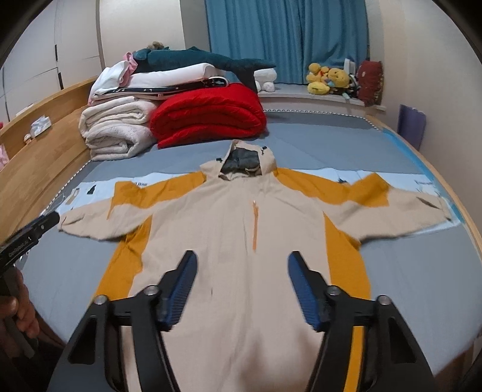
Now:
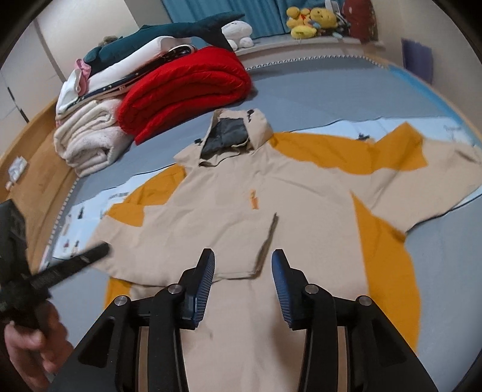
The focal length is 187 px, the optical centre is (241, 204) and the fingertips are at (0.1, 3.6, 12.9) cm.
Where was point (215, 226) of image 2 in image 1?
[222, 220]
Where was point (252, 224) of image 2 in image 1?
[252, 224]
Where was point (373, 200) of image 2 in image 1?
[339, 220]
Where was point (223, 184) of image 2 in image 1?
[234, 193]
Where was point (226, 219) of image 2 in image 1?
[232, 218]
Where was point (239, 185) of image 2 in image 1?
[245, 196]
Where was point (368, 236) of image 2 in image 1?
[331, 240]
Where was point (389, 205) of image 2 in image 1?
[350, 224]
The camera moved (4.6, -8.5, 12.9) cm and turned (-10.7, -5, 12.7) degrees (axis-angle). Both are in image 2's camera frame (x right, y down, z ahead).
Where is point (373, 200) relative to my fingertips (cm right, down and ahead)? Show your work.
Same point in image 1: (339, 220)
Lens distortion: significant, but it mostly cancels in the depth
With the camera's turn undone = (339, 220) rotated by (10.7, 5, -12.7) degrees = (359, 160)
Disparity in y = 160 - 200 = -40 px
Pixels from centre = 160 - 204 = -44 px
Depth = (focal length × move down - pixels from centre × move ahead) / disparity = (187 × (-8.5) - (-44) × 12.9) / (-40) = (-1589.5 - (-567.6)) / (-40) = -1021.9 / (-40) = 25.5 cm
Right of the camera ≈ 21.9 cm
Down from the camera ≈ -0.6 cm
Offset = (right, down, depth) - fingertips = (21.9, -0.6, 25.5) - (0.1, 3.6, 12.9) = (21.8, -4.2, 12.6) cm
Between the fingers? no
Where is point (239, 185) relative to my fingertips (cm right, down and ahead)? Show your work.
Same point in image 1: (245, 196)
Lens distortion: small
With the camera's turn undone = (245, 196) rotated by (10.7, 5, -12.7) degrees = (256, 158)
Disparity in y = 158 - 185 = -27 px
Pixels from centre = 158 - 204 = -46 px
Depth = (focal length × move down - pixels from centre × move ahead) / disparity = (187 × (-8.5) - (-46) × 12.9) / (-27) = (-1589.5 - (-593.4)) / (-27) = -996.1 / (-27) = 36.9 cm
Right of the camera = (x - centre x) × depth / focal length = (239 - 241) × 36.9 / 187 = -0.4 cm
Down from the camera = (y - centre y) × depth / focal length = (185 - 204) × 36.9 / 187 = -3.7 cm
Offset = (right, down, depth) - fingertips = (-0.4, -3.7, 36.9) - (0.1, 3.6, 12.9) = (-0.5, -7.3, 24.0) cm
Between the fingers? no
